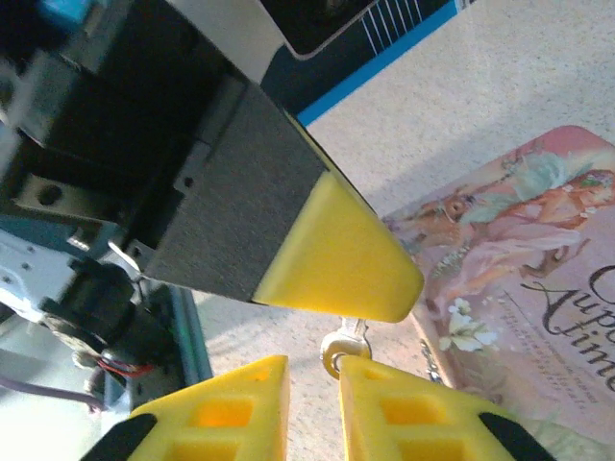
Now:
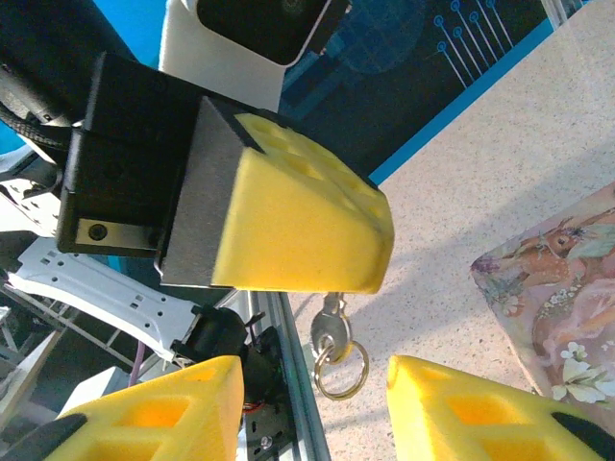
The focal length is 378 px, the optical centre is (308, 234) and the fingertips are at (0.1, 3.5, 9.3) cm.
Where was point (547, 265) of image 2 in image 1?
[442, 228]
